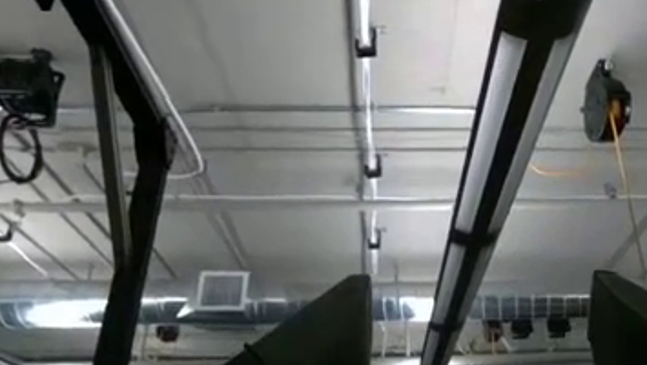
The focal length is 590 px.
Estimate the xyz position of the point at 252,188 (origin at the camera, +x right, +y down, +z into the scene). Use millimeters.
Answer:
(-366, 36, 3266)

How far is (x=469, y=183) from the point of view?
1818 mm

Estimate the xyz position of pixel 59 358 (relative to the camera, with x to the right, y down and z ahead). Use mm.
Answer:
(-1786, 1211, 4340)

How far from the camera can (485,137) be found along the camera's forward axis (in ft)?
5.234

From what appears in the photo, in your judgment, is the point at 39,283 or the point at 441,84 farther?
the point at 39,283

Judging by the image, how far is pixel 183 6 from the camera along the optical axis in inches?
89.19

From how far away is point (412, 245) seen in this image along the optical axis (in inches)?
140.40

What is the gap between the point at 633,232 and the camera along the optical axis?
322.1cm

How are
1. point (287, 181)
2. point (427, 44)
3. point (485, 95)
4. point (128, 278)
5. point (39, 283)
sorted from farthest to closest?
point (39, 283) > point (287, 181) > point (427, 44) > point (485, 95) > point (128, 278)

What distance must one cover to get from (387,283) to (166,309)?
4.674 ft

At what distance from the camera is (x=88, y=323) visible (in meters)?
3.942

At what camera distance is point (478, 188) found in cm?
179.2

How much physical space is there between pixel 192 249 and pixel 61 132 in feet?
4.119

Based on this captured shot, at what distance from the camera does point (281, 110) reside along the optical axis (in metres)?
2.690

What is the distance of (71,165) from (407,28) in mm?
1782

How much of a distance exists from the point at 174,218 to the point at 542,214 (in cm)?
211.5

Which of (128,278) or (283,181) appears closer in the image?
(128,278)

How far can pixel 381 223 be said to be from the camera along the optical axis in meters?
3.384

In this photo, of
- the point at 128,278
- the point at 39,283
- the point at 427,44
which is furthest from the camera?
the point at 39,283

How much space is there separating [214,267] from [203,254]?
17.2 cm

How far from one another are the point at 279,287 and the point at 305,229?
25.28 inches

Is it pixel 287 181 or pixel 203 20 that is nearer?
pixel 203 20

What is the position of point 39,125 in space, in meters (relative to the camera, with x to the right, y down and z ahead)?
(-1.098, -0.223, 2.520)
